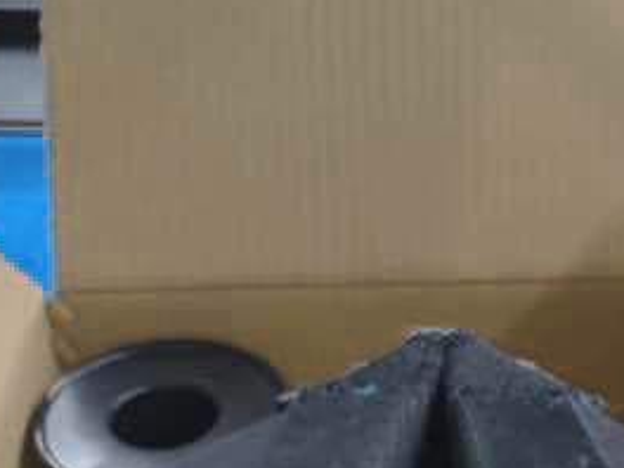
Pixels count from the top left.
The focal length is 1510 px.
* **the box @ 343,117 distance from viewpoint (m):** 0.469
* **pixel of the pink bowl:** No pink bowl in view
